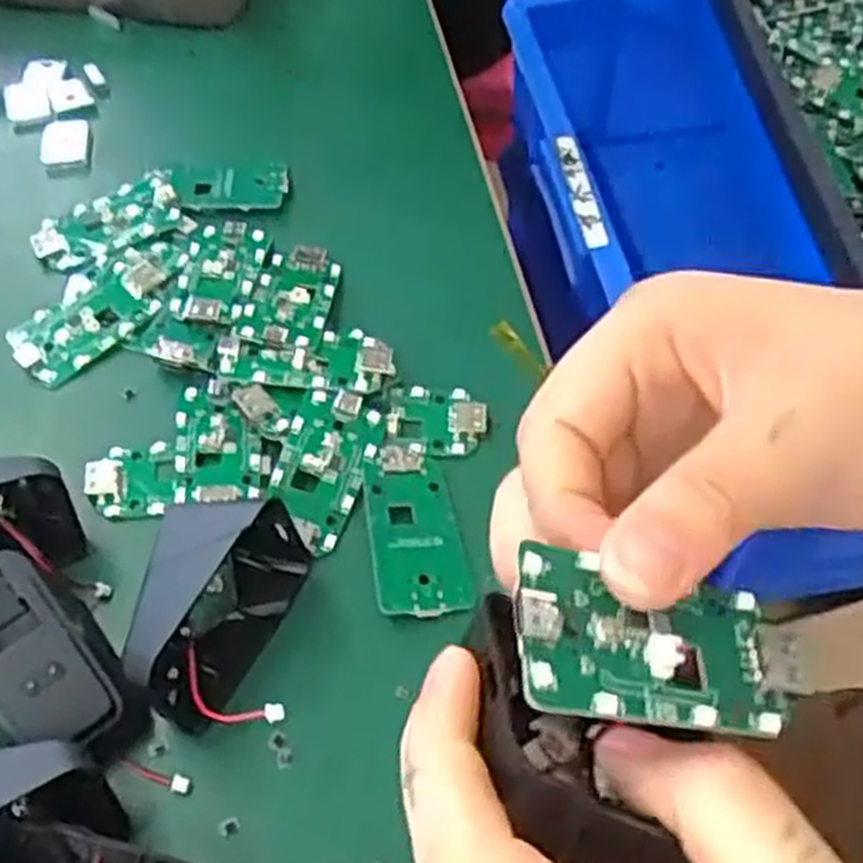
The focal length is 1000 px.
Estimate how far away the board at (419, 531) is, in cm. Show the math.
Edges: (408, 469), (429, 619)
True size ≈ 5.2 cm
Apparent size = √((429 − 408)² + (619 − 469)²) = 151 px
Distance = focal length × true size / apparent size = 1000 × 5.2 / 151 = 34.4 cm
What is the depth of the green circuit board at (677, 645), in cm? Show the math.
Edges: (516, 654), (783, 691)
True size ≈ 5.1 cm
Apparent size = √((783 − 516)² + (691 − 654)²) = 270 px
Distance = focal length × true size / apparent size = 1000 × 5.1 / 270 = 18.9 cm
